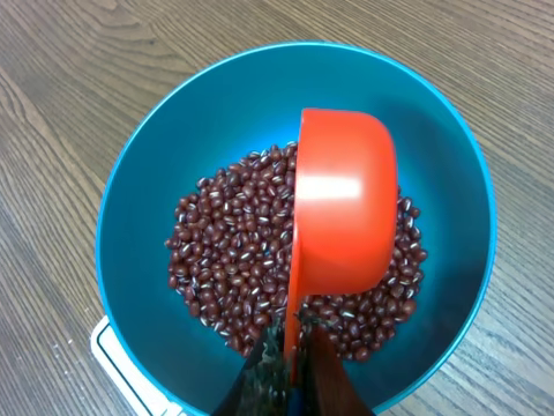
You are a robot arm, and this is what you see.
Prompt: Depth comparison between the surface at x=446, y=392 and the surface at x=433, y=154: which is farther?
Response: surface at x=446, y=392

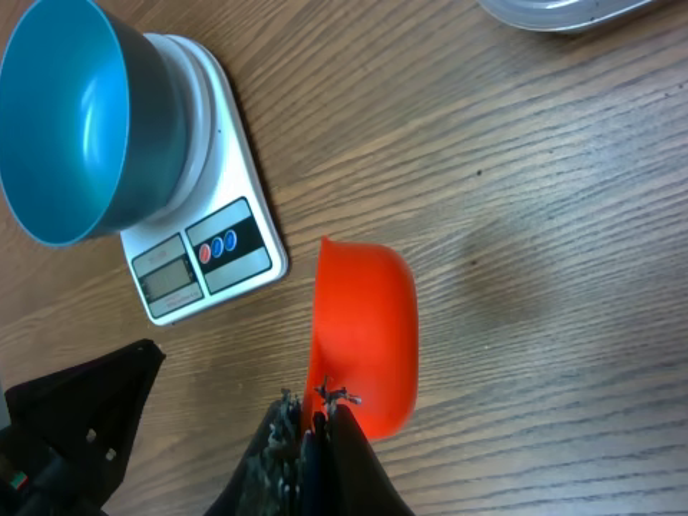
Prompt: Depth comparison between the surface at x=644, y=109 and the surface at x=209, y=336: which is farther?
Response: surface at x=209, y=336

